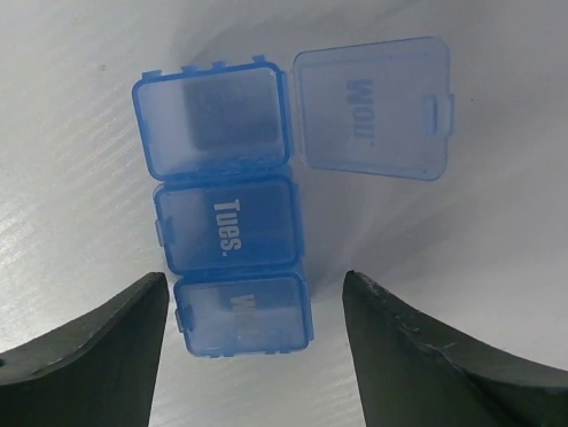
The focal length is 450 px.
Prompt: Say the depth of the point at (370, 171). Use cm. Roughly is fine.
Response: Around 14 centimetres.

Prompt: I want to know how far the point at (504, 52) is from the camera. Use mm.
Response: It's about 128 millimetres away.

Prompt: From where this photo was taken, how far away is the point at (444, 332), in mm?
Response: About 94 millimetres from the camera.

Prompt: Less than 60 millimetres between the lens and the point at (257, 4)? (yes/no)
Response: No

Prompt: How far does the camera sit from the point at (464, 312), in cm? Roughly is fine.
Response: I'd estimate 15 centimetres.

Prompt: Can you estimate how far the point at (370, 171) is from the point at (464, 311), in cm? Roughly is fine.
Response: It comes to 6 centimetres.

